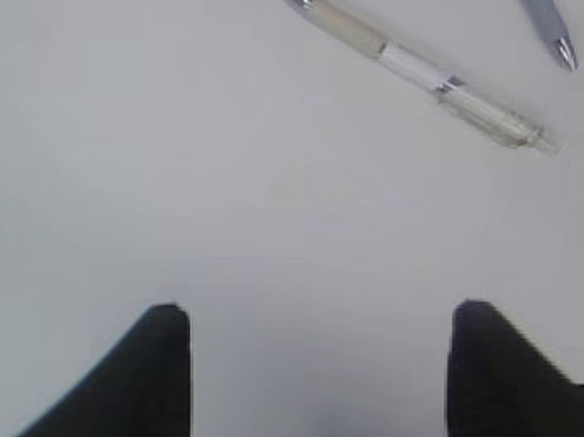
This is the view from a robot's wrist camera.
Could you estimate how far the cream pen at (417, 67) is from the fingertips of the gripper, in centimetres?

Around 26.7 centimetres, I'd say.

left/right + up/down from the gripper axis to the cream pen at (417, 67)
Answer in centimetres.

Move the gripper 4.8 centimetres to the right and 2.8 centimetres down.

